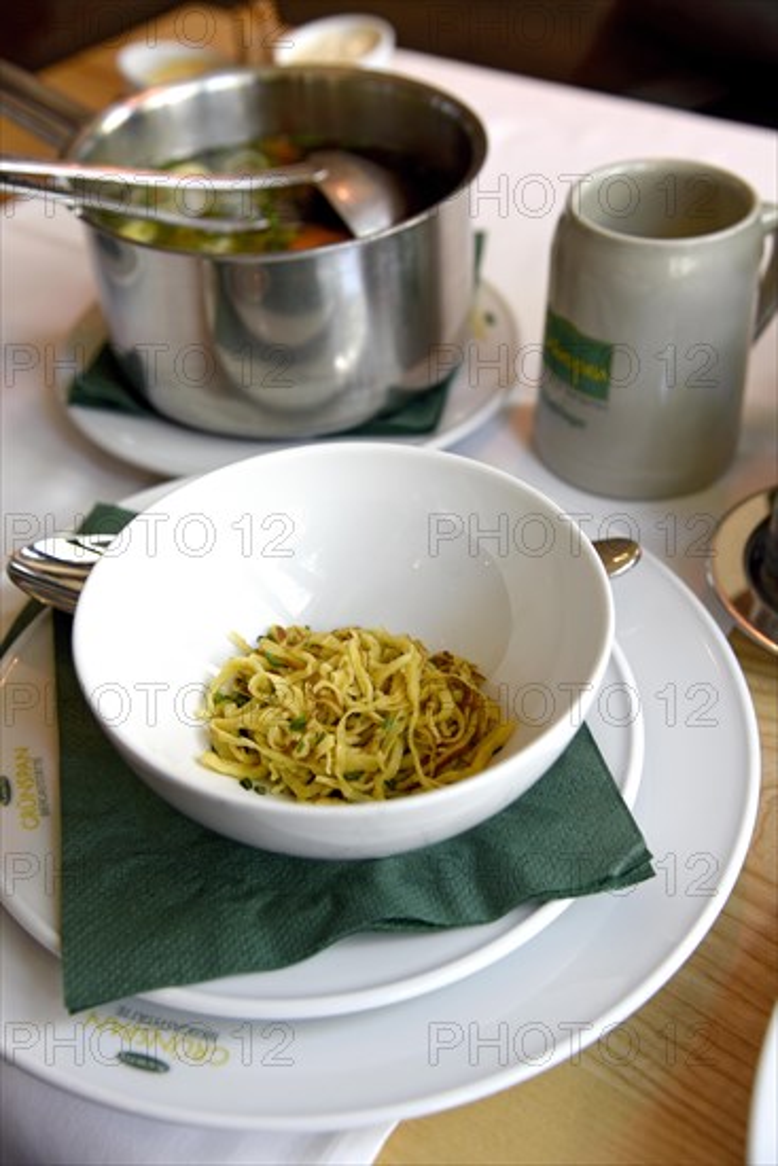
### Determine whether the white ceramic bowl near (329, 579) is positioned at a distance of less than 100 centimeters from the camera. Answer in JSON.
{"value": true}

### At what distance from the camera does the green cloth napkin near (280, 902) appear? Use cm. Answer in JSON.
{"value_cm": 55.4}

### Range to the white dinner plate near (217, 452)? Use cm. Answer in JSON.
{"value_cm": 74.3}

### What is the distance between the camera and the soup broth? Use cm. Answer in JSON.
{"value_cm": 78.7}

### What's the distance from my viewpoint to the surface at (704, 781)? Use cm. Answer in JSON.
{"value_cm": 59.3}

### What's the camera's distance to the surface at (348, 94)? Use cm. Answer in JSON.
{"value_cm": 81.0}

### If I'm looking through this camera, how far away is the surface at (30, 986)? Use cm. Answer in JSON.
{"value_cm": 55.1}

